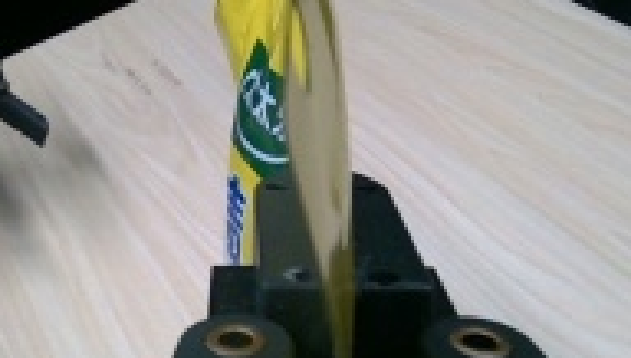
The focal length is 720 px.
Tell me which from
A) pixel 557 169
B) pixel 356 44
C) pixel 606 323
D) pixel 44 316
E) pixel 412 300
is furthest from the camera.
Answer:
pixel 356 44

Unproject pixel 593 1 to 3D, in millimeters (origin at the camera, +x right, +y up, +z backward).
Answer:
(604, 390, -1628)

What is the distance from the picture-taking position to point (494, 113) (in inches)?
20.91

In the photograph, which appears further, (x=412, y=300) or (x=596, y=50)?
(x=596, y=50)

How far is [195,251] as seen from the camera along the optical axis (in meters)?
0.465

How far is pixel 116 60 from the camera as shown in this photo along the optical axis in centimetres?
64.4

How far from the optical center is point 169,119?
1.875 feet

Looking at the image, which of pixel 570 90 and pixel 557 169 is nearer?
pixel 557 169

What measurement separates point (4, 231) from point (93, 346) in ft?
0.448

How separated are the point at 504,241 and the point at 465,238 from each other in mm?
23

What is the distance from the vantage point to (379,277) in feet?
0.265

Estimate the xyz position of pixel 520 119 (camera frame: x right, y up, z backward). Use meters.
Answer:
(0.144, 0.042, -0.525)

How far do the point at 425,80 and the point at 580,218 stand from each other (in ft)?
0.557

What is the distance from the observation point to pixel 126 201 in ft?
1.665

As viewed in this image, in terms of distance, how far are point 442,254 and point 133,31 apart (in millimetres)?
394

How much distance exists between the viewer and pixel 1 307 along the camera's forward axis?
449 millimetres

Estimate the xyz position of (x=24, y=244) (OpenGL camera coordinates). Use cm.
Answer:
(-20.6, -4.7, -48.8)

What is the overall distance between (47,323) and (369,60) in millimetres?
326

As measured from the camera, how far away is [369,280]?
0.079m

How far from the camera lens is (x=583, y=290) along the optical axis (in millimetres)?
416

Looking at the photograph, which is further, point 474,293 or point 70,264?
point 70,264

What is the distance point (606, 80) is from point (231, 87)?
0.938ft

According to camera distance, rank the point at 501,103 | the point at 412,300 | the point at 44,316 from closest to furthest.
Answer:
the point at 412,300 → the point at 44,316 → the point at 501,103
